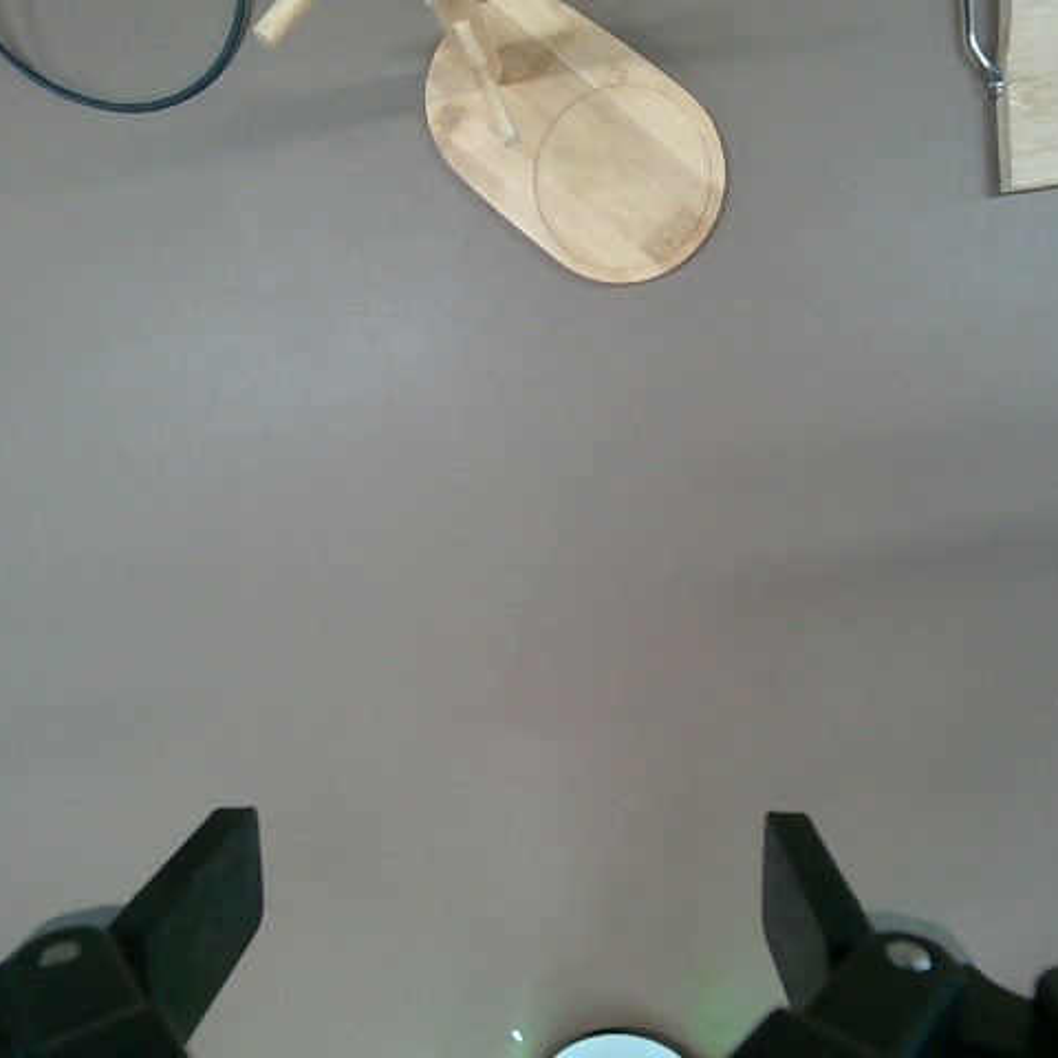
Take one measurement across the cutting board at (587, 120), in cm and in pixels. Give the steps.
Physical size ≈ 13.6 cm
Opposite edges: (509, 219), (640, 55)
Apparent size = √((640 − 509)² + (219 − 55)²) = 210 px
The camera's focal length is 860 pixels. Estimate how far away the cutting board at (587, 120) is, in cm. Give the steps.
Depth = focal length × physical size ÷ apparent size = 860 × 13.6 ÷ 210 = 55.7 cm
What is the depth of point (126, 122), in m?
0.596
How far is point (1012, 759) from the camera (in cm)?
64.4
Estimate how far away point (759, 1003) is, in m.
0.694
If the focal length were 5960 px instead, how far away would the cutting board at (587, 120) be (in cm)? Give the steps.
Depth = focal length × physical size ÷ apparent size = 5960 × 13.6 ÷ 210 = 386.0 cm
